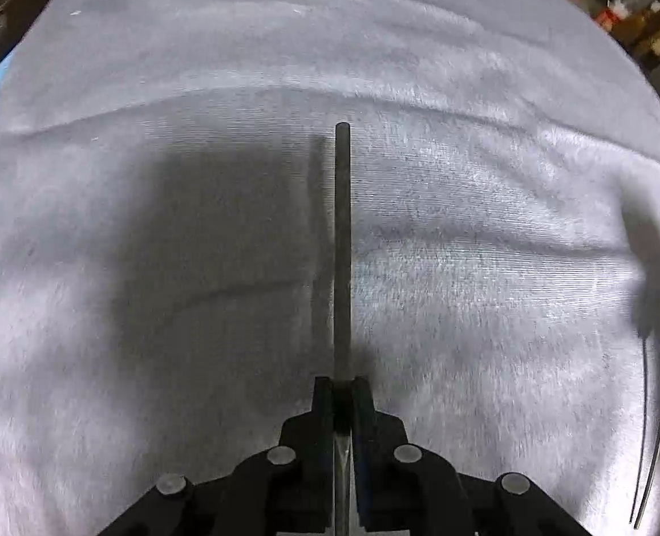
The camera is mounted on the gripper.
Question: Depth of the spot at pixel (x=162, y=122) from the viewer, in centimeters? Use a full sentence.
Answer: The estimated depth of the spot at pixel (x=162, y=122) from the camera is 15.5 cm.

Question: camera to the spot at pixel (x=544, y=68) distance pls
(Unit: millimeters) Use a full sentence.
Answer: The camera is separated from the spot at pixel (x=544, y=68) by 237 mm.

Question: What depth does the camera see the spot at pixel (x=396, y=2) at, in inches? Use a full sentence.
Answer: From the lens, the spot at pixel (x=396, y=2) is about 8.5 in away.

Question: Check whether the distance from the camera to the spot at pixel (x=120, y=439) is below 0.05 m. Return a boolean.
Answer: False

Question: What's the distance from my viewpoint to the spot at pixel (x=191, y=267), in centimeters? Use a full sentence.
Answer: Relative to the camera, the spot at pixel (x=191, y=267) sits at a depth of 14.1 cm.

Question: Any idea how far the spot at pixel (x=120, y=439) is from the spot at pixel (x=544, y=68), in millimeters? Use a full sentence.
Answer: As the crow flies, the spot at pixel (x=120, y=439) to the spot at pixel (x=544, y=68) is 402 mm.

